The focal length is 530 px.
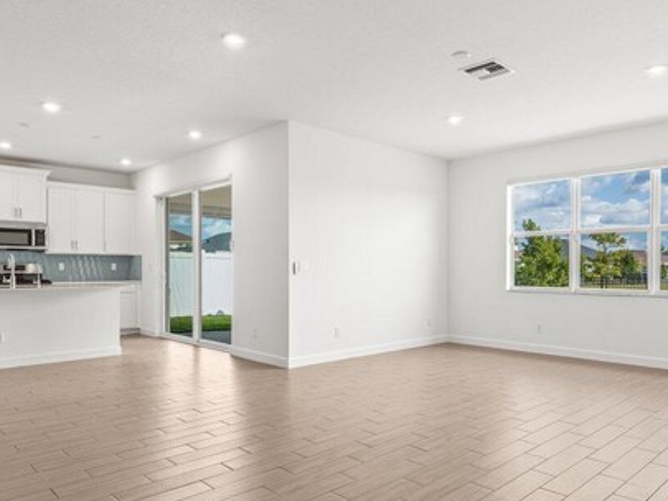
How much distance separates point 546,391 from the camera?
15.5 ft

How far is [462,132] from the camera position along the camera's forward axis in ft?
21.4

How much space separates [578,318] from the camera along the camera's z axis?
6.53m

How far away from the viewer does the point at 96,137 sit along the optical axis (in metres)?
7.14

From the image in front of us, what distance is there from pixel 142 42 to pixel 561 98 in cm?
375

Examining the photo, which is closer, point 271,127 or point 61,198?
point 271,127

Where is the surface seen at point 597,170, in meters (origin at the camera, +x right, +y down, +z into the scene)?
(3.25, -0.98, 6.41)

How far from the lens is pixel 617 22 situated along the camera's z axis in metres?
3.59

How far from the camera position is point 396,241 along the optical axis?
736 cm

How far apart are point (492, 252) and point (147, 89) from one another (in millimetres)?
4892

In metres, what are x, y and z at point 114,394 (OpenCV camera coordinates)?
(-1.97, 1.31, 4.84)

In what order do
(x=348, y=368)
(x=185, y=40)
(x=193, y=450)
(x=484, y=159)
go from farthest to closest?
(x=484, y=159) → (x=348, y=368) → (x=185, y=40) → (x=193, y=450)

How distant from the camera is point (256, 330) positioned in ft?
21.3

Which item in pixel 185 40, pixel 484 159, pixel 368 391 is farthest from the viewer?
pixel 484 159

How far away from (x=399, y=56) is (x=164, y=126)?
133 inches

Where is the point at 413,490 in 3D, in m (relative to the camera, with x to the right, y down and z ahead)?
(0.41, 1.23, 2.63)

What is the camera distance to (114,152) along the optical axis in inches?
315

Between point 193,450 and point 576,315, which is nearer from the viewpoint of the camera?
point 193,450

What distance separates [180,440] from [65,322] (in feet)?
12.8

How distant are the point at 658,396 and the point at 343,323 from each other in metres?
3.52

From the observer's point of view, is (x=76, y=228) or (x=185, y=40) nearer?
(x=185, y=40)

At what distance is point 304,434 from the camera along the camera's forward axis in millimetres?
3594

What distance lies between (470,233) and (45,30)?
5743mm
